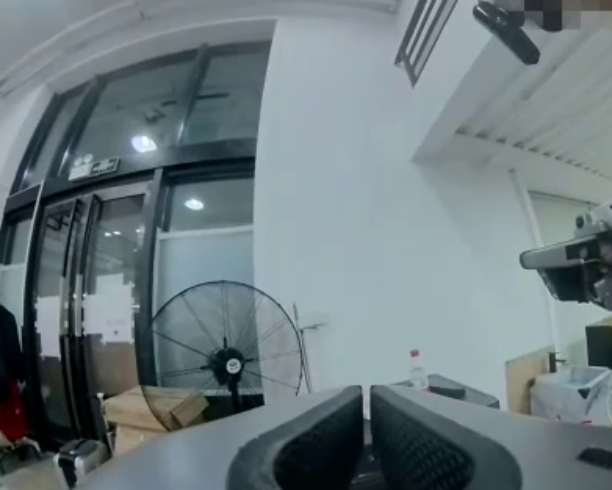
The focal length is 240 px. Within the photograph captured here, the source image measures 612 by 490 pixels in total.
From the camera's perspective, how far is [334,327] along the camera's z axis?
1340mm

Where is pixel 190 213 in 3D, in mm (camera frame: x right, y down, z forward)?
(-990, -274, 2024)

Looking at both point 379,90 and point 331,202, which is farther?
point 379,90

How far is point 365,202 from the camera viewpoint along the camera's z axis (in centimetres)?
157.0

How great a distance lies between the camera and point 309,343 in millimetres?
1319

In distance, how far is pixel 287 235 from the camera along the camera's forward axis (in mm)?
1511

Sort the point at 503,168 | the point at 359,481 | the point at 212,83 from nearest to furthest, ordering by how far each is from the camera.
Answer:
the point at 359,481 → the point at 503,168 → the point at 212,83

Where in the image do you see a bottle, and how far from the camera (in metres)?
(417,370), 0.700 metres

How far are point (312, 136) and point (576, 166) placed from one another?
313.0cm

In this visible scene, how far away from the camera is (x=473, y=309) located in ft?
4.377

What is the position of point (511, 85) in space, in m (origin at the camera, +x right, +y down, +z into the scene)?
(1.335, -1.196, 1.112)

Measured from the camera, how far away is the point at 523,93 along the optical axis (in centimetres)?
112.7

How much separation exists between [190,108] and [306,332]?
2.534 m

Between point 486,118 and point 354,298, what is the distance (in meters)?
1.787

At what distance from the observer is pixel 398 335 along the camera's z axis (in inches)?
51.56

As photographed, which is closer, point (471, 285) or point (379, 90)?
point (471, 285)

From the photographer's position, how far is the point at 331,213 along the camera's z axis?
5.084 feet

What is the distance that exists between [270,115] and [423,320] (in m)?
1.887
